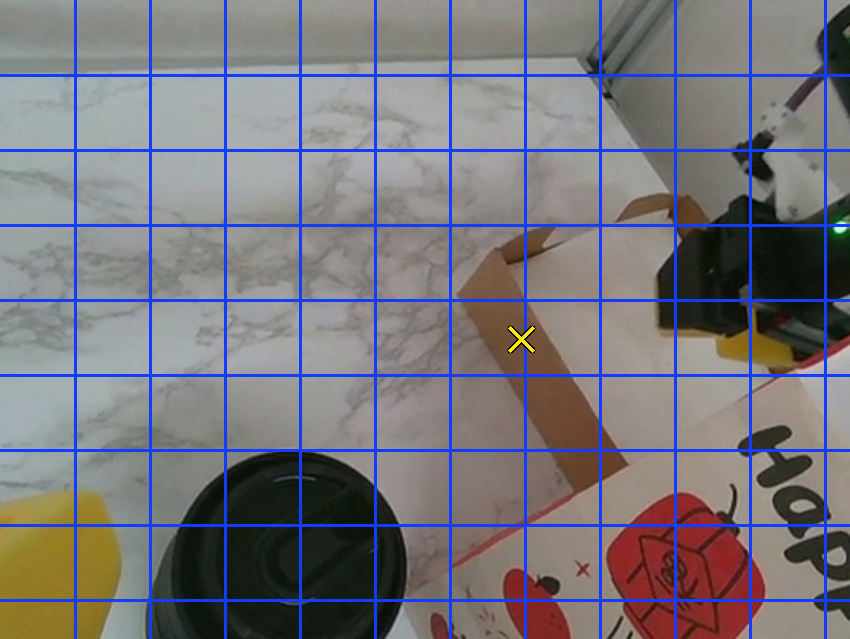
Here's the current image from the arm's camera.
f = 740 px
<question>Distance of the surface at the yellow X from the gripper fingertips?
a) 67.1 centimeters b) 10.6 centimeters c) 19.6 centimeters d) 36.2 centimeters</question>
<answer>d)</answer>
